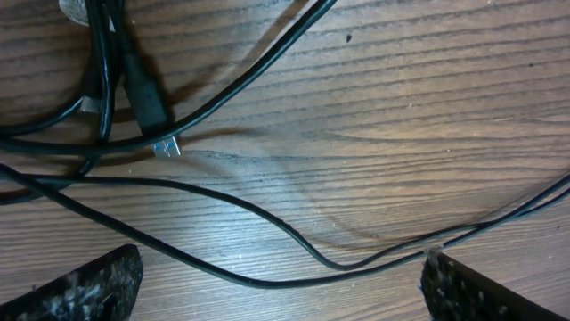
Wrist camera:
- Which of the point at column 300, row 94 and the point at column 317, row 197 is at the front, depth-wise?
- Pretty sure it's the point at column 300, row 94.
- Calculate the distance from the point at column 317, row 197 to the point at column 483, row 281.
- Somewhere around 112 millimeters.
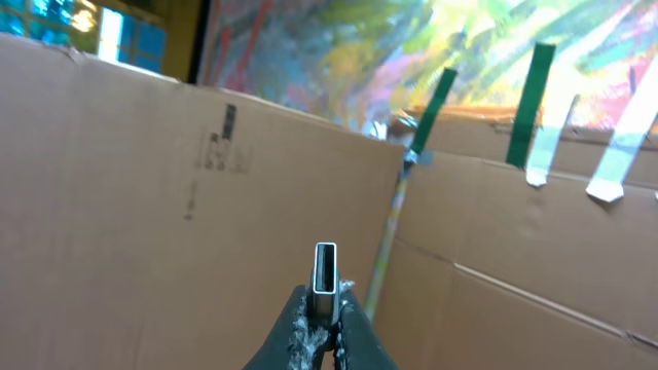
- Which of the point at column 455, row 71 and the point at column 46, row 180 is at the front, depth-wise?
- Pretty sure it's the point at column 46, row 180.
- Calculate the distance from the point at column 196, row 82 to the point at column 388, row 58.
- Somewhere around 1339 millimeters.
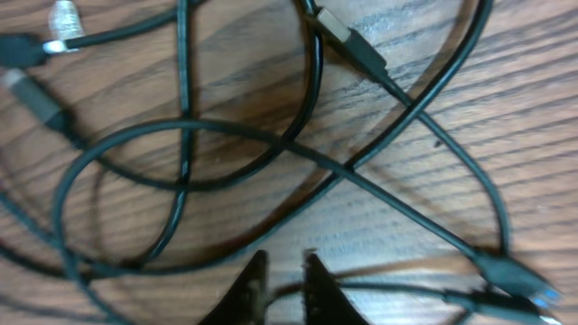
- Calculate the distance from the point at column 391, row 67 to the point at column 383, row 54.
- Somewhere around 6 millimeters.
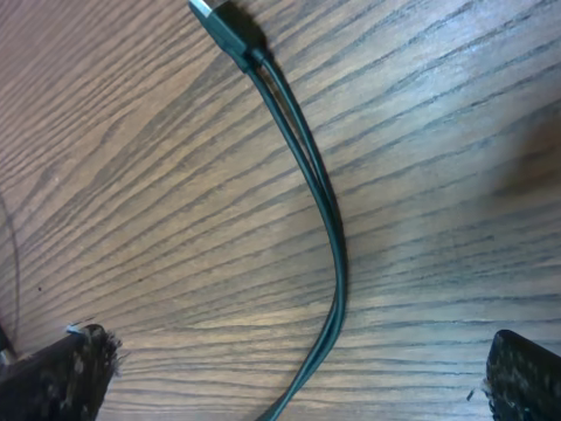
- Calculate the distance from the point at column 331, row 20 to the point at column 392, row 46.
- Somewhere around 25 millimeters.
